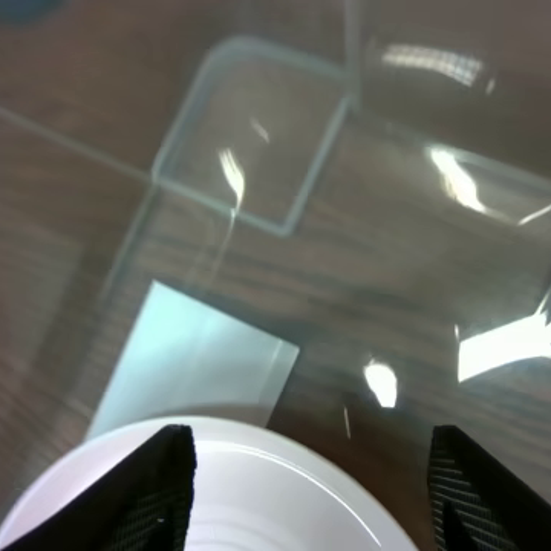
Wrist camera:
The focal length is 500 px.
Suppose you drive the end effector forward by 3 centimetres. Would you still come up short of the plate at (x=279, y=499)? yep
